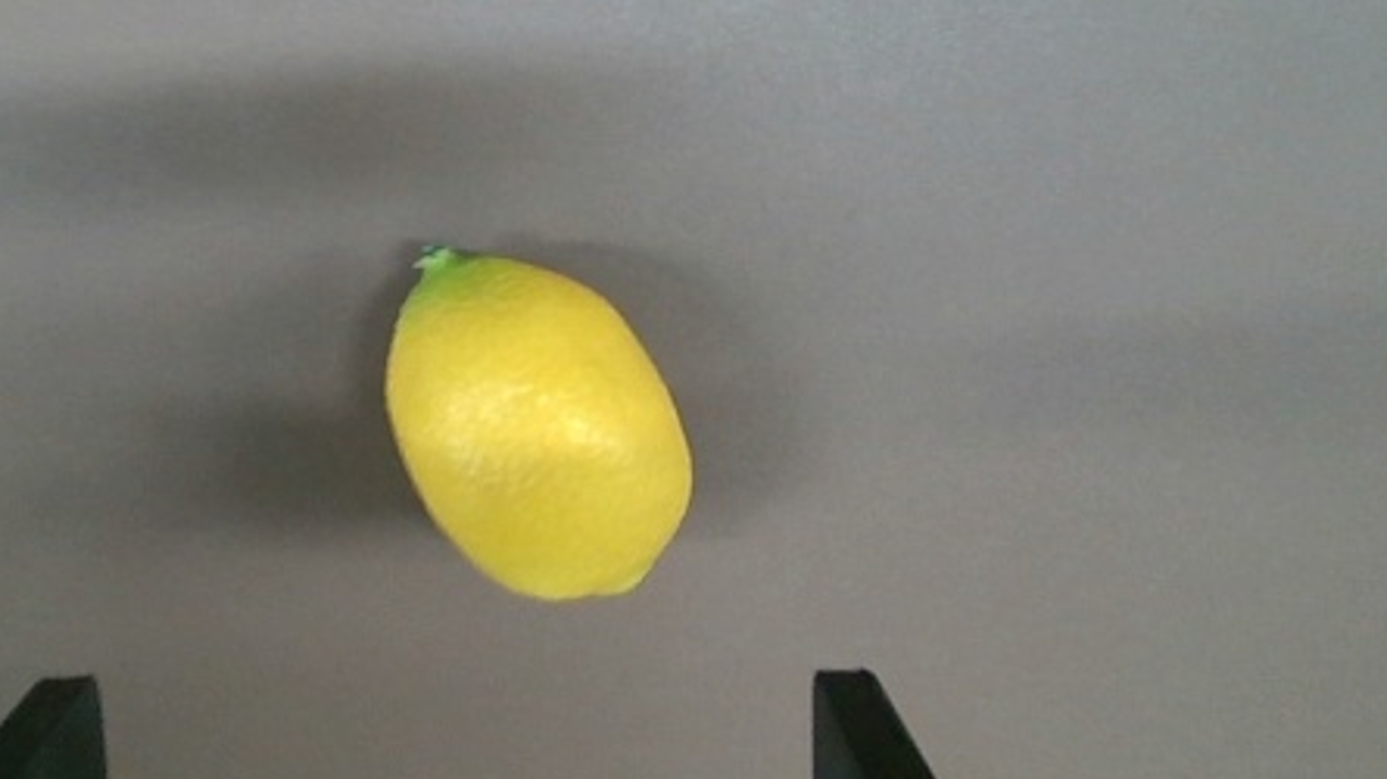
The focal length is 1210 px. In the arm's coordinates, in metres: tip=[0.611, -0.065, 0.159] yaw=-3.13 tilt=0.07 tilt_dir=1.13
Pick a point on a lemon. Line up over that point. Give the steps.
Lemon: at (528, 403)
Going straight down, the gripper lands at: (501, 430)
Gap right in the image ≈ 0.006 m
Gap up in the image ≈ 0.006 m
Image right, in the arm's axes = (cos(yaw), sin(yaw)) = (cos(-3.13), sin(-3.13)) = (-1.000, -0.012)
Image up, in the arm's axes = (-sin(yaw), cos(yaw)) = (0.012, -1.000)
Move = gap right × image right + gap up × image up = 0.006 × (-1.000, -0.012) + 0.006 × (0.012, -1.000) = (-0.006, -0.006) m
New position = tip + move = (0.611, -0.065) + (-0.006, -0.006) = (0.605, -0.071) m
Distance to move = √((-0.006)² + (-0.006)²) = 0.008 m
Already lined up (within 0.02 m)? 0.008 < 0.02, so yes
